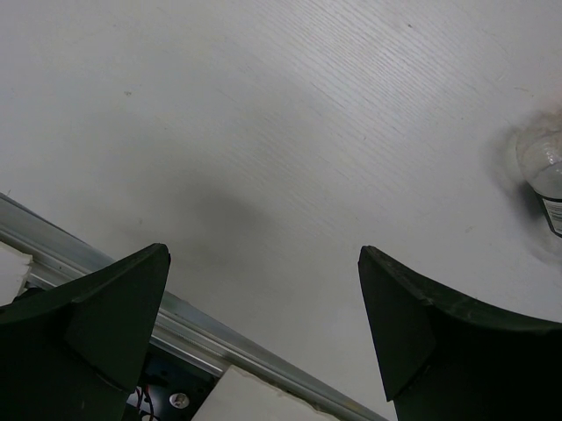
Prompt: Not the pixel distance, the real one: how far is pixel (492, 56) from pixel (198, 102)?
Response: approximately 22.3 centimeters

Prompt: What's the z-distance of pixel (75, 155) from the camera?
Response: approximately 28.1 centimeters

Prompt: Not the pixel distance, the real one: how far is pixel (87, 348) from pixel (460, 103)?
Response: approximately 28.7 centimeters

Prompt: From the camera, how far is pixel (492, 56)?
Response: approximately 25.3 centimeters

Prompt: Where along the depth axis is pixel (87, 348), counting from the camera?
Response: approximately 8.8 centimeters

Prompt: Quick one: depth of pixel (139, 37)?
Response: approximately 25.3 centimeters

